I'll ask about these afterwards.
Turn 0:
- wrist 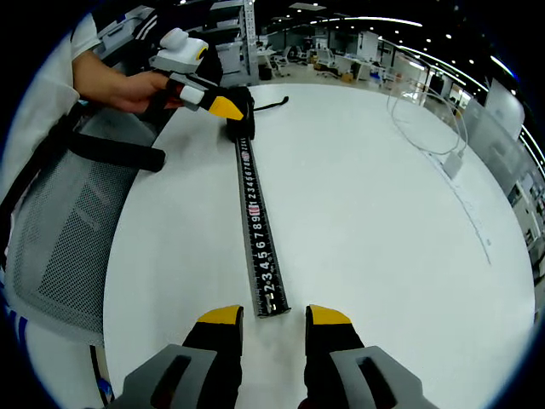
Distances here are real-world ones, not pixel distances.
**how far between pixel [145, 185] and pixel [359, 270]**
31.7 centimeters

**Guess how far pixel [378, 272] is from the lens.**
15.3 centimeters

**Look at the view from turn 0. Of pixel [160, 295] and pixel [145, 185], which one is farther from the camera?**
Pixel [145, 185]

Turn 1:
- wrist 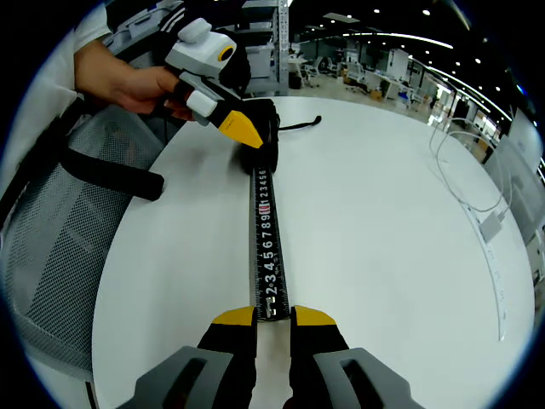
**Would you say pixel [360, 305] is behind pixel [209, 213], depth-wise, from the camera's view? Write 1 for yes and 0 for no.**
0

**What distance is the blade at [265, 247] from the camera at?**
14.2 centimeters

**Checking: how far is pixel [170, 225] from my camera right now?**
18.1 centimeters

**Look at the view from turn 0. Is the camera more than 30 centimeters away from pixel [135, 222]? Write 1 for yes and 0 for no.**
0

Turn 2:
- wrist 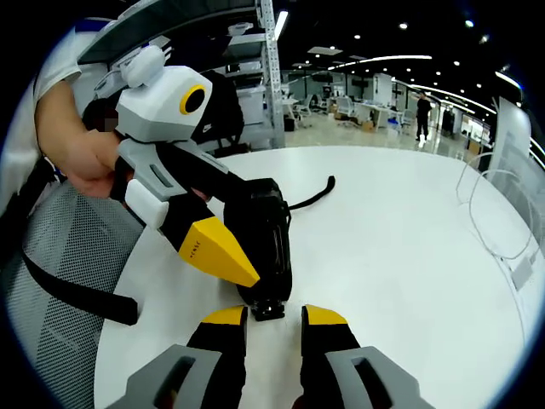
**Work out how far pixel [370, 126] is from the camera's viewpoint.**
339.3 centimeters

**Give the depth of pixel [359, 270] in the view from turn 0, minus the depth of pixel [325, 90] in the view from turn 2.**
-427.0 centimeters

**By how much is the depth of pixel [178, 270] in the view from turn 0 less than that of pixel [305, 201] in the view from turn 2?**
9.4 centimeters

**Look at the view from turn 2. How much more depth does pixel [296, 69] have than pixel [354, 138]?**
130.1 centimeters

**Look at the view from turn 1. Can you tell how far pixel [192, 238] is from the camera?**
17.1 centimeters

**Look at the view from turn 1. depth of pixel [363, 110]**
42.1 centimeters

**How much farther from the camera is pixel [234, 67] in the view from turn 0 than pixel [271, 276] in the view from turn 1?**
80.5 centimeters

